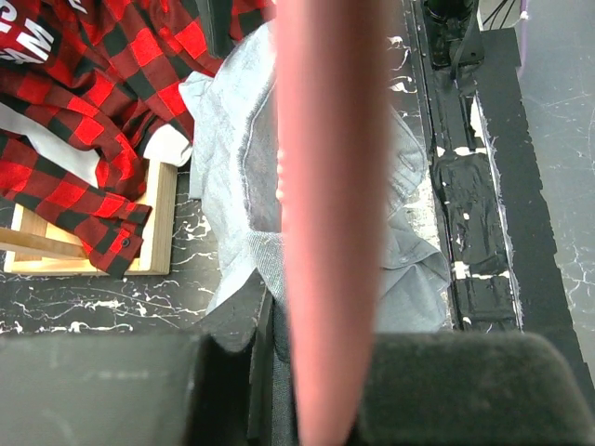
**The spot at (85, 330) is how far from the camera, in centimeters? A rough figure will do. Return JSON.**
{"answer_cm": 53}

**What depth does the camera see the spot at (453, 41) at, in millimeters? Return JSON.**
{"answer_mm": 515}

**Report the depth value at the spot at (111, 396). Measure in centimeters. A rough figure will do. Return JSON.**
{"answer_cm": 3}

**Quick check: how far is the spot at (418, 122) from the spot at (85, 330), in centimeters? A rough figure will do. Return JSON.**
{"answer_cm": 56}

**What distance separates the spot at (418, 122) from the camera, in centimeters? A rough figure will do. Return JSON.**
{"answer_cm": 50}

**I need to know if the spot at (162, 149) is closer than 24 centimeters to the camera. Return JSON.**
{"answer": false}

